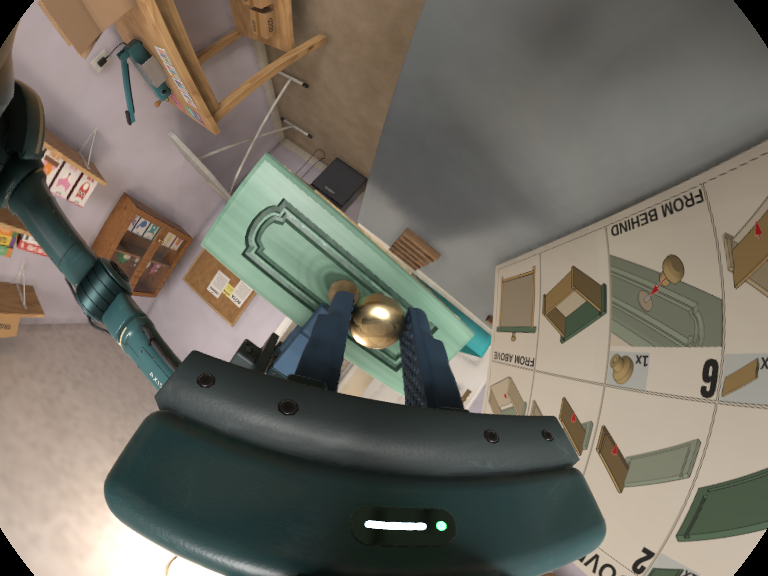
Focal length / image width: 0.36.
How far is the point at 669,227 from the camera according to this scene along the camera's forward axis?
109mm

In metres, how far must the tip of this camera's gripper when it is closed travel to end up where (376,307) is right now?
0.017

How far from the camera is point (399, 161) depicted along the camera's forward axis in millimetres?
323

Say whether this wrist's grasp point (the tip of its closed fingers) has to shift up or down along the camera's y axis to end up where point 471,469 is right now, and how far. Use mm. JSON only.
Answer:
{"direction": "down", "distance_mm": 25}

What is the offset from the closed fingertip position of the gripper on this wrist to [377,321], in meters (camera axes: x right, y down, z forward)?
(0.000, 0.002, -0.016)

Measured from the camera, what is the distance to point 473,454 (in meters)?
0.053

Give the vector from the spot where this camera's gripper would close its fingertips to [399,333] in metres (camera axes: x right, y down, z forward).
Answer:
(0.012, 0.009, -0.010)

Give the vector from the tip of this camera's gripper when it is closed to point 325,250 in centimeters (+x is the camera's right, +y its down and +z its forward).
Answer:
(-4.6, -4.7, 7.3)

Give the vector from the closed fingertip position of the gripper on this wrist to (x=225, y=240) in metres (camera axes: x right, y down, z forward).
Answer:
(-0.131, -0.055, 0.050)

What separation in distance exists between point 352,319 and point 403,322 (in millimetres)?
26

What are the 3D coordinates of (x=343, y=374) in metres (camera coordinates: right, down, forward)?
(-0.578, 1.234, 3.734)

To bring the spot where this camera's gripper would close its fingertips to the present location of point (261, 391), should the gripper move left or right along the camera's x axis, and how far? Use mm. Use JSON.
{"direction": "left", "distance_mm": 24}

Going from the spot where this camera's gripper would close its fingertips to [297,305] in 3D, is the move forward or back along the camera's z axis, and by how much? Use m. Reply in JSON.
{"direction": "forward", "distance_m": 0.075}

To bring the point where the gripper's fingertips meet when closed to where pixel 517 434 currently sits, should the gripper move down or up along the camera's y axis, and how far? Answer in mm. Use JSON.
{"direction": "down", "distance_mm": 25}

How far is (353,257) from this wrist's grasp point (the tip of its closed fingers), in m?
0.092

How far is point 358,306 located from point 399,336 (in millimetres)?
27

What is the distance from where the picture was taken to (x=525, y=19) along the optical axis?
0.091 m

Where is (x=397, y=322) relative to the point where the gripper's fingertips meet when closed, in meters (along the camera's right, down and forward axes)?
(0.010, 0.002, -0.013)

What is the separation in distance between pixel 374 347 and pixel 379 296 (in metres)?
0.028

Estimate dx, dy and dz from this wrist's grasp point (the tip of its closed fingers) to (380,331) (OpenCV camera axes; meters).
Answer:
(0.002, 0.007, -0.013)
